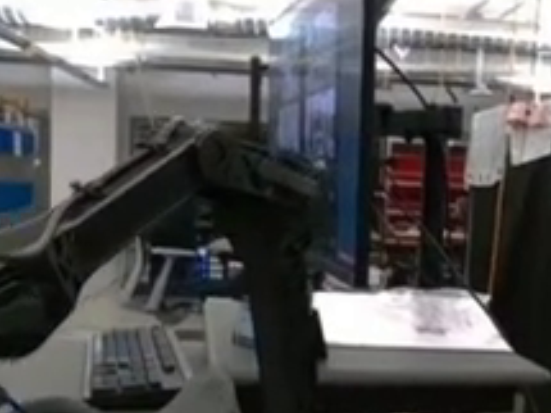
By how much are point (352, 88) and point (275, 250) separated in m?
0.429

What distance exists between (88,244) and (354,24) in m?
0.598

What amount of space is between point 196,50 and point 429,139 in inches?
136.37

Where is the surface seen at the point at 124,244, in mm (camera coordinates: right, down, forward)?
(-93, 25, 536)

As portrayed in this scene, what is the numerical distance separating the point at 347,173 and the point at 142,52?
389.3 centimetres

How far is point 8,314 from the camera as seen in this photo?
1.557 feet

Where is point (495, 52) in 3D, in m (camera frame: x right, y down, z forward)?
(1.223, -0.846, 4.551)

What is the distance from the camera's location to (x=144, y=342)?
140.2cm

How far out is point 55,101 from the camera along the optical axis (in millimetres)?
4851

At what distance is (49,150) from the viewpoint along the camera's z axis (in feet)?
16.018

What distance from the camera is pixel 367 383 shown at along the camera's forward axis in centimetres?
102.9

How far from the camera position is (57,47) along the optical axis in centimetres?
476.6

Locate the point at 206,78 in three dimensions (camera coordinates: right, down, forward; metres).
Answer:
(-0.376, -0.724, 4.891)

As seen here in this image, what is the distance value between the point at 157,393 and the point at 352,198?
0.373m

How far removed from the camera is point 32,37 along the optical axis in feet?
15.594

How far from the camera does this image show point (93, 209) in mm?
530

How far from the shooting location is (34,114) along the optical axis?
485.6 centimetres
